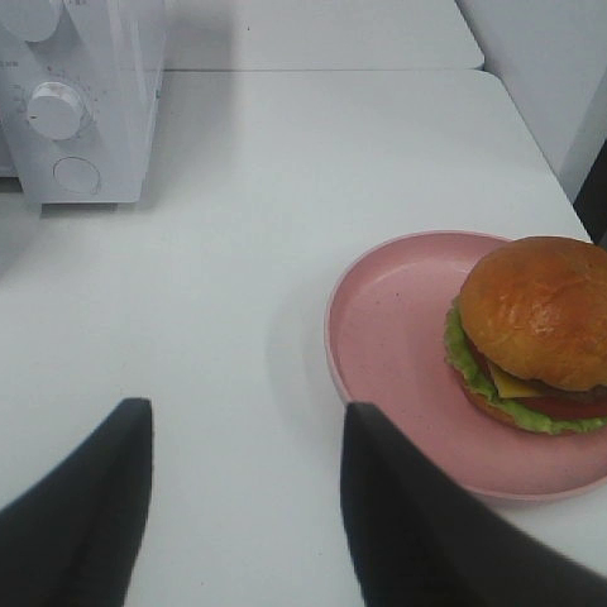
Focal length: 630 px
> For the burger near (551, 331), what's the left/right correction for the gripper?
To be in line with the burger near (551, 331), the fingertips should slide 161 mm to the right.
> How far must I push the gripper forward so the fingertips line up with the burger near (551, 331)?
Along the tool axis, the burger near (551, 331) sits beyond the tool tip by 197 mm.
